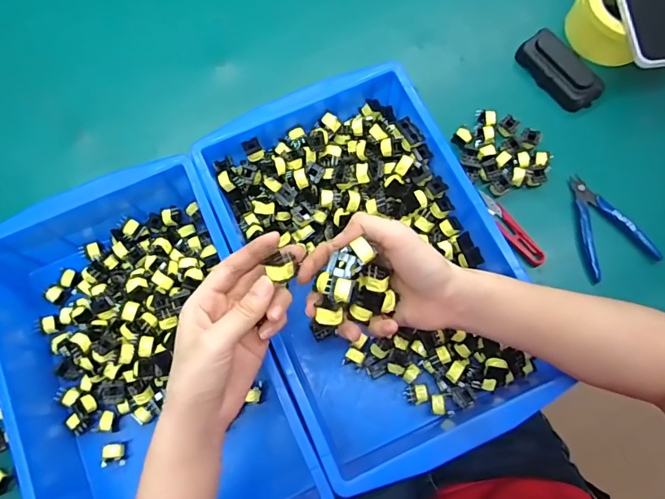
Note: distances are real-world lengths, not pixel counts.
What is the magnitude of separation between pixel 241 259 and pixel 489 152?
332 mm

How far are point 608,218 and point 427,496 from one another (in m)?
0.394

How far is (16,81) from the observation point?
23.97 inches

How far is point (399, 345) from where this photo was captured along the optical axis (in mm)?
462

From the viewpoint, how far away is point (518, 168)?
518 millimetres

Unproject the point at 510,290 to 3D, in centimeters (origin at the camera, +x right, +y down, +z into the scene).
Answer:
(13.4, 3.2, 34.7)

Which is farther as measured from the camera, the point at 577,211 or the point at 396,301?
the point at 577,211

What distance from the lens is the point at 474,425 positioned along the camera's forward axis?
38.6cm

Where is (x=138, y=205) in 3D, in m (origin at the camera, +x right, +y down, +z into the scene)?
(-0.207, -0.046, 0.487)

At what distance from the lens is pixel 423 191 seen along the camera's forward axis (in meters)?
0.463

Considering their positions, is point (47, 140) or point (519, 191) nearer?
point (519, 191)

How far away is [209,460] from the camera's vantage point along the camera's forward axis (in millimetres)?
319

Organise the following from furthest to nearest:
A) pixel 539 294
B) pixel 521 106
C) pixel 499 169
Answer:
pixel 521 106, pixel 499 169, pixel 539 294

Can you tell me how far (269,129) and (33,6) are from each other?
42.3cm

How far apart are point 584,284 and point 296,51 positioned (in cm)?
53.4

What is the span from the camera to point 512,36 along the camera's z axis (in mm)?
585

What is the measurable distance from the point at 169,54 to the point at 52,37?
0.154 m

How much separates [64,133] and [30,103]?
0.172ft

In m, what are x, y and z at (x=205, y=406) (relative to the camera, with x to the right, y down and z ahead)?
(-0.086, 0.106, 0.305)

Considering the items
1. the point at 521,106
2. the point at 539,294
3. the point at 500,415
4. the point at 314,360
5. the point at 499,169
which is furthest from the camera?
the point at 521,106

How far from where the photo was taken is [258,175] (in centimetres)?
48.2

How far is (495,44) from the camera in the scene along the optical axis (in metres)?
0.594
